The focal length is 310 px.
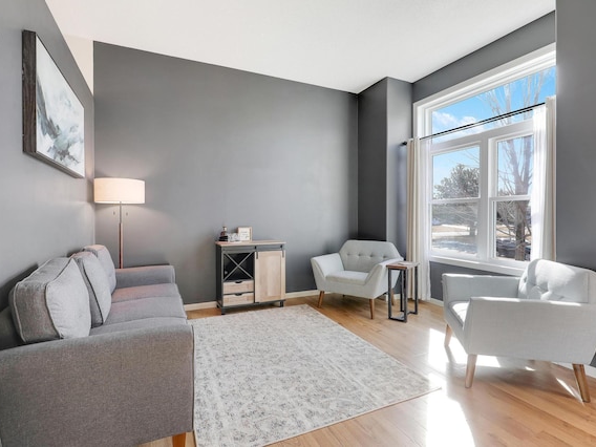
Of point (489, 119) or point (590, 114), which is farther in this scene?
point (489, 119)

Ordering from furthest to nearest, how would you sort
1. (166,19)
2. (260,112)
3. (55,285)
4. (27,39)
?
(260,112) > (166,19) > (27,39) > (55,285)

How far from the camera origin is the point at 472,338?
2.00 metres

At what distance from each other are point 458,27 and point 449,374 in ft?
10.5

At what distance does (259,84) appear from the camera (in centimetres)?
415

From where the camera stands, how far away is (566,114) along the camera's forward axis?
230 cm

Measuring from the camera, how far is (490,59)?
3.28 m

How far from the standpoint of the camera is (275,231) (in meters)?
4.25

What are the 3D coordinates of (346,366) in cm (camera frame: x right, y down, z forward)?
(38, 110, 233)

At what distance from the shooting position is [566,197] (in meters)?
2.31

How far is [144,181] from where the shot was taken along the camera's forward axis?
3.59m

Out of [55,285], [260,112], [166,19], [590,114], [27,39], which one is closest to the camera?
[55,285]

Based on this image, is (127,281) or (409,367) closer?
(409,367)

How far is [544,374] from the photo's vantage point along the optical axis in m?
2.21

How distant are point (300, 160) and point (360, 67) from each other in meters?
1.42

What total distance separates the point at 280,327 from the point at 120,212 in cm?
216

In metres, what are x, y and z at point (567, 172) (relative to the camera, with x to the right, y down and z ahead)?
(2.09, -0.39, 2.31)

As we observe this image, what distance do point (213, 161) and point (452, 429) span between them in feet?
11.6

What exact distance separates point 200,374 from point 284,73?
3.67 meters

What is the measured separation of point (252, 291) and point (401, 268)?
1.79 meters

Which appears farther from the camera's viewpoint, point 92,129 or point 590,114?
point 92,129

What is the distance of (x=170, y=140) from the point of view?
146 inches

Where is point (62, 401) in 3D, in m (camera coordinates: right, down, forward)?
(-0.94, 0.71, 1.25)
